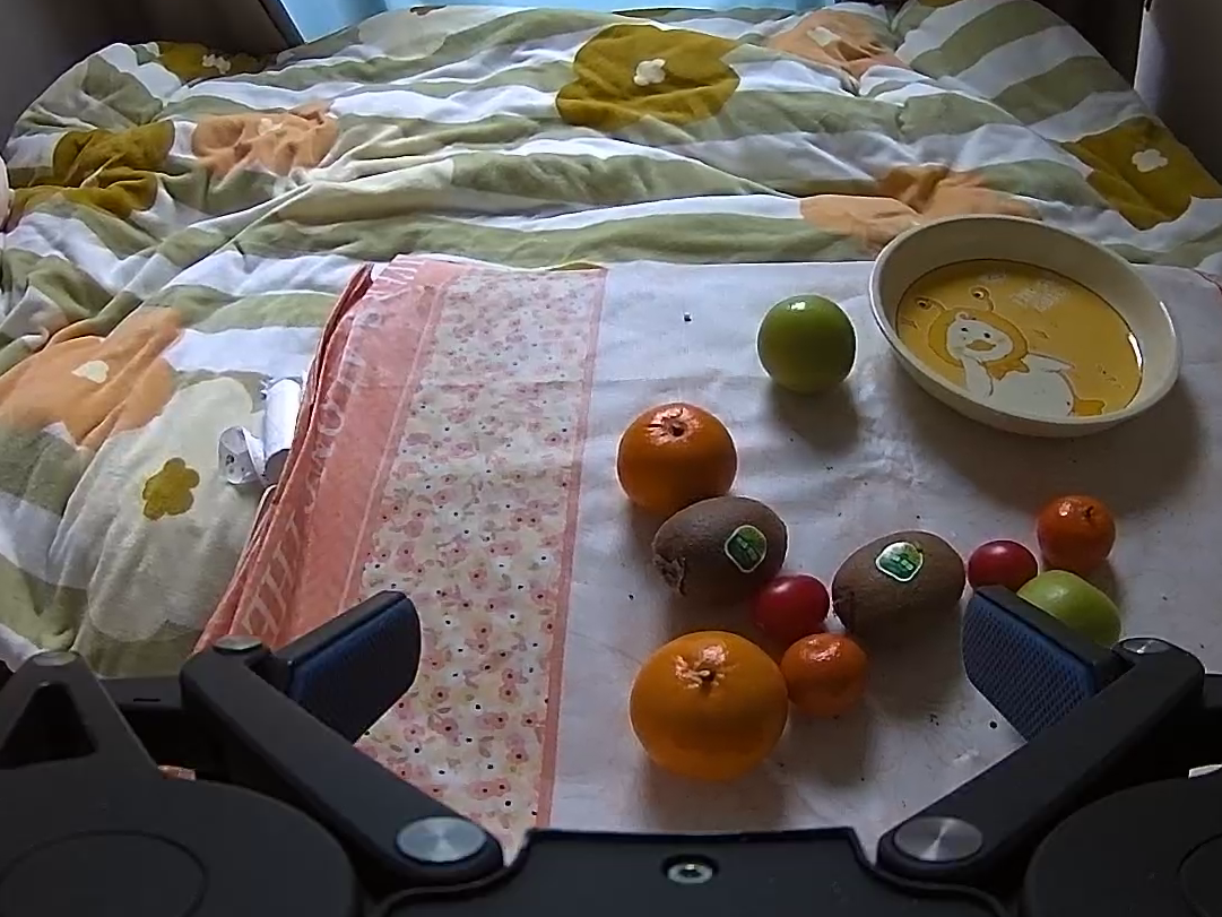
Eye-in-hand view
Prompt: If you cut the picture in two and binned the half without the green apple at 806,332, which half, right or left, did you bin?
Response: left

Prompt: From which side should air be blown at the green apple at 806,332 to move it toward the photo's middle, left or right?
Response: right

